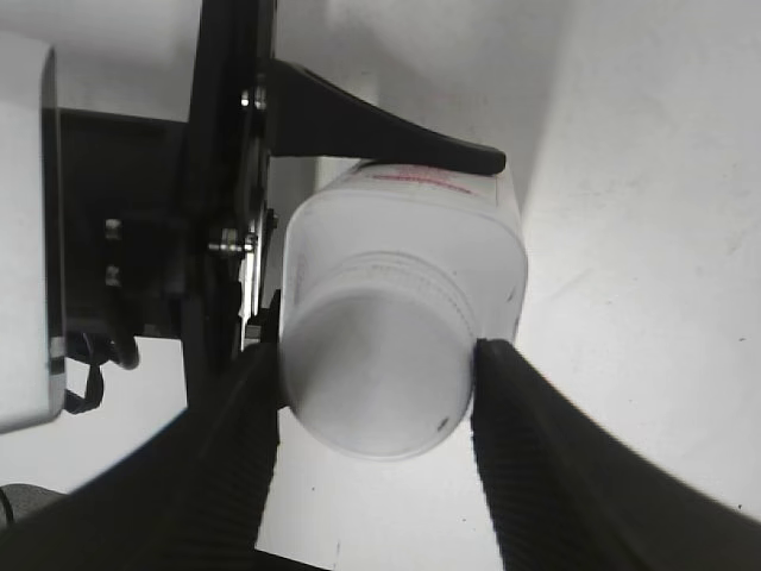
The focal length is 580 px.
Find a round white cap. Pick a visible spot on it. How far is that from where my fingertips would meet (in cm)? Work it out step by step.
Where the fingertips would meet: pixel (377, 386), depth ~ 12.1 cm
Round white cap: pixel (375, 369), depth ~ 11.5 cm
Ahead = object depth - fingertip depth = 11.5 - 12.1 = -0.6 cm
Right of the fingertips ~ 0.0 cm
Down from the fingertips ~ -0.5 cm
Straight-line distance = sqrt(ahead**2 + right**2 + down**2) = sqrt((-0.6)**2 + 0.0**2 + (-0.5)**2) = 0.8 cm
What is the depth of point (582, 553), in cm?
6.5
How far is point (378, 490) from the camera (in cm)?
27.7
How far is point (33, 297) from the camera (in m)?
0.10
